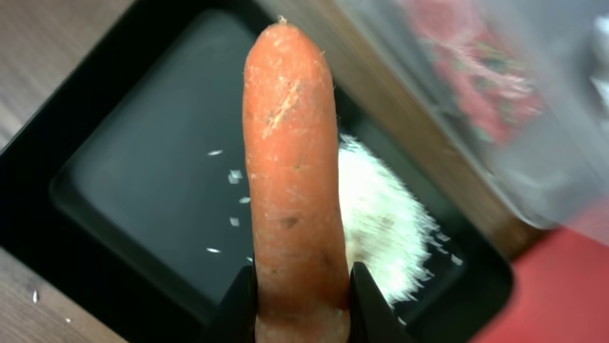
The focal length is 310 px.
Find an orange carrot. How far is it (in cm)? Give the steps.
Pixel: (290, 134)
Opposite edges: (250, 185), (337, 180)
Size in the image = √((337 − 250)² + (185 − 180)²) = 87 px
Real size ≈ 2.2 cm
Distance = focal length × real size ÷ size in the image = 310 × 2.2 ÷ 87 = 7.8 cm
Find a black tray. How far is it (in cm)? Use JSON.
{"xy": [119, 196], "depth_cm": 19.9}
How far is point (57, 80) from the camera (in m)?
0.186
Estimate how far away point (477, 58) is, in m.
0.187
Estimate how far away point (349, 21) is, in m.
0.192
